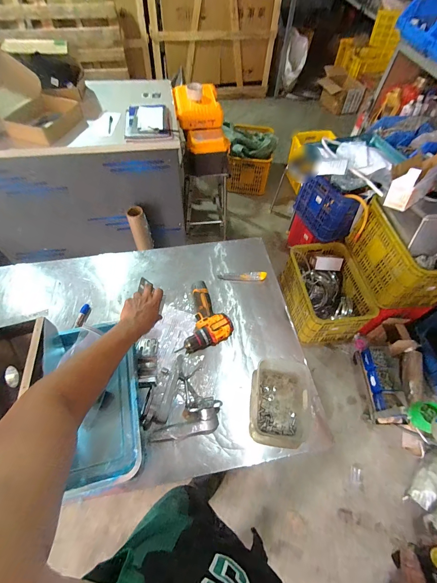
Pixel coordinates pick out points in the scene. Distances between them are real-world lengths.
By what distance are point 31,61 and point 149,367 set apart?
1.54 metres

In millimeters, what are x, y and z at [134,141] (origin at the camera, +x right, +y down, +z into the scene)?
(-384, -688, 1268)

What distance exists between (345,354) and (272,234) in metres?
1.04

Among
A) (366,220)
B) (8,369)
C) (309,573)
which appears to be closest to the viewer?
(8,369)

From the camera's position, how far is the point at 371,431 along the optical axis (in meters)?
1.41

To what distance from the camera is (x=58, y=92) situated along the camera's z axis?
50.72 inches

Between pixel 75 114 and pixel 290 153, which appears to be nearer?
pixel 75 114

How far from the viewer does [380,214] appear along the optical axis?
1424 millimetres

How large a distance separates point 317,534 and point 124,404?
114.1cm

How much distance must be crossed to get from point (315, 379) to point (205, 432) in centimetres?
109.6

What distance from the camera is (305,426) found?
0.72 meters

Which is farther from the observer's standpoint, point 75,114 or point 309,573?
point 75,114

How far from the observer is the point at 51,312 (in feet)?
2.98

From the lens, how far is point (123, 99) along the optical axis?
154.6 centimetres

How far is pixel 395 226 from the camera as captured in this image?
134.1cm

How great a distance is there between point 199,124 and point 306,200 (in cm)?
77.0

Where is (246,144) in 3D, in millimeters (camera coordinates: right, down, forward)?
(210, -1108, 2083)

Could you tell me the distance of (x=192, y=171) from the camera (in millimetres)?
1675

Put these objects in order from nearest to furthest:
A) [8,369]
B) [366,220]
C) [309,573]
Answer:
1. [8,369]
2. [309,573]
3. [366,220]

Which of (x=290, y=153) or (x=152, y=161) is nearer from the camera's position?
(x=152, y=161)

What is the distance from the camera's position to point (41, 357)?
66.3 centimetres

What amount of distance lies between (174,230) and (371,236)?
43.29 inches

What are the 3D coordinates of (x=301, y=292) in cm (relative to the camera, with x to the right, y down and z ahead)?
(46.8, 0.4, 155.4)
